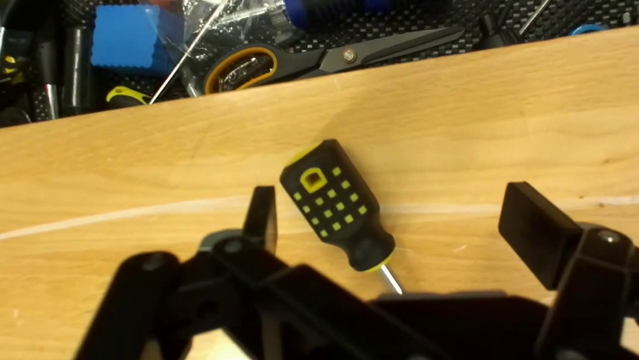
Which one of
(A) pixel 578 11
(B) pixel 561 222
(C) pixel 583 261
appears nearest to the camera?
(C) pixel 583 261

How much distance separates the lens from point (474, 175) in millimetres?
184

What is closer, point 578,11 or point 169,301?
point 169,301

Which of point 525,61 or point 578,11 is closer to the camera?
point 525,61

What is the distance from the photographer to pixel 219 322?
0.357 ft

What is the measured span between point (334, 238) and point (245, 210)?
56mm

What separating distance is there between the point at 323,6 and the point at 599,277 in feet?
0.801

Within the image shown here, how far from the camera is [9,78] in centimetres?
34.9

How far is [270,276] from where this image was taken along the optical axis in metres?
0.100

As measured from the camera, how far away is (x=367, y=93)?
19.0 centimetres

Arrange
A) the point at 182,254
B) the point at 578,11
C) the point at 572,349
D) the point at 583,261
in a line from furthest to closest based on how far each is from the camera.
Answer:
the point at 578,11, the point at 182,254, the point at 583,261, the point at 572,349

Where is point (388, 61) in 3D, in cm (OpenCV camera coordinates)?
(5.2, -8.7, 30.2)

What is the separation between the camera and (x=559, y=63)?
0.171m

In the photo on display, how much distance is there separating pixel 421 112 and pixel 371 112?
0.075ft

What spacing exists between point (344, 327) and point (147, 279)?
5.2 cm

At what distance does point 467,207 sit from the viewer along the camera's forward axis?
0.186 metres

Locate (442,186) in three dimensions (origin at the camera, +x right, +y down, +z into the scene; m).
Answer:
(0.057, 0.003, 0.187)

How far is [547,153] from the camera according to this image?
0.579 feet

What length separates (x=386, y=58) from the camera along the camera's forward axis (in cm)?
29.9

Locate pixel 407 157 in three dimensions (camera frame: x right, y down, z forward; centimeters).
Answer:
(4.1, -1.1, 18.9)

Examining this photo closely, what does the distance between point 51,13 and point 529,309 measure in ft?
1.280

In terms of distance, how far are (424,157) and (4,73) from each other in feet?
1.133
